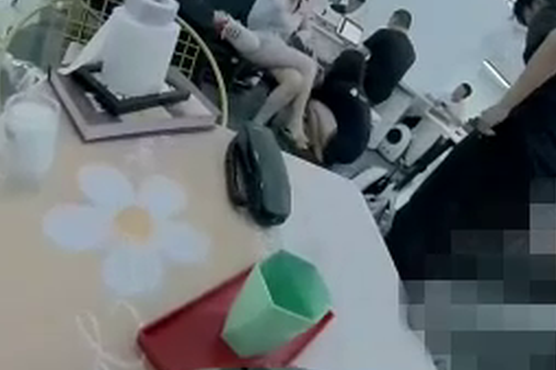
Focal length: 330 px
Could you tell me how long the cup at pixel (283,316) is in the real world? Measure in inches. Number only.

4.0

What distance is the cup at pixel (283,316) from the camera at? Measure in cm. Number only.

24.3

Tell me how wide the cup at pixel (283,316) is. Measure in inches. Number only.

2.4

